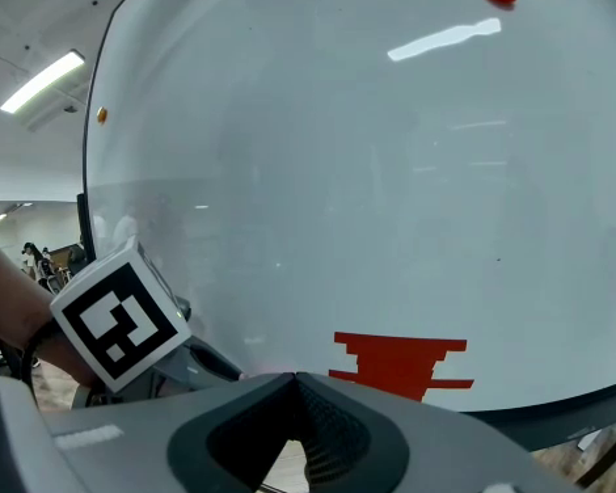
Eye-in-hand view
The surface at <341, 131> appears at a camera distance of 13.7 centimetres.
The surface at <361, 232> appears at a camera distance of 14.2 centimetres.
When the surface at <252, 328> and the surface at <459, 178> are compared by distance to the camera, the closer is the surface at <459, 178>.
